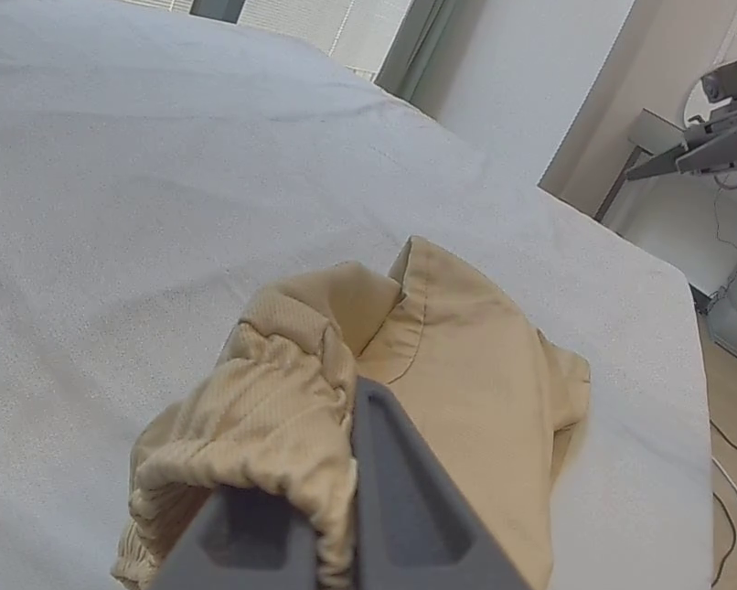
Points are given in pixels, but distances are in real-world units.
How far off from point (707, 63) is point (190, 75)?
8.226 ft

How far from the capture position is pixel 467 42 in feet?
6.237

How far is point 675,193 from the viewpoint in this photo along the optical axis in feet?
7.473

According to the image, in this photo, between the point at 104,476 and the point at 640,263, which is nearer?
the point at 104,476

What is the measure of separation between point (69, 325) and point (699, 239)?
2.842 meters

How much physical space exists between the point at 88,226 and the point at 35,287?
8.3 centimetres

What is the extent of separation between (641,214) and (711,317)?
2.176 feet

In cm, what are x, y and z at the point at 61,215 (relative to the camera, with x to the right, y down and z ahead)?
(-24.3, -5.0, 33.0)

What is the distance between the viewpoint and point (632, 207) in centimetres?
240.1

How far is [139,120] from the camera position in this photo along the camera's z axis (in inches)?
20.09

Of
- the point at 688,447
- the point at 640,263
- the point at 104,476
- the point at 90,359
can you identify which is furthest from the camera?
the point at 640,263

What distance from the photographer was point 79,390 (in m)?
0.249

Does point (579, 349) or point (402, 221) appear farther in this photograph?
point (402, 221)

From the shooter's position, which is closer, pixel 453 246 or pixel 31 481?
pixel 31 481

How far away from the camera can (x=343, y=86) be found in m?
1.153

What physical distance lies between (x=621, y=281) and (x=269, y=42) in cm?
110.6

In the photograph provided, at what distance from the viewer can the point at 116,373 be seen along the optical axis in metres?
0.270

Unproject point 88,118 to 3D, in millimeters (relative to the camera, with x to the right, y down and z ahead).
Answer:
(-319, -183, 453)

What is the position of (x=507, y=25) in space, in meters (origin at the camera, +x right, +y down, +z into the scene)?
(0.638, -1.134, 1.803)

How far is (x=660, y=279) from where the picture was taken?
3.165 feet

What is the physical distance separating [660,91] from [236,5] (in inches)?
84.78

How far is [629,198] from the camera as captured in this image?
2386 millimetres

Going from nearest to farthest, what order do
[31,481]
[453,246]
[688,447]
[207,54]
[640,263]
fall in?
[31,481], [688,447], [453,246], [207,54], [640,263]
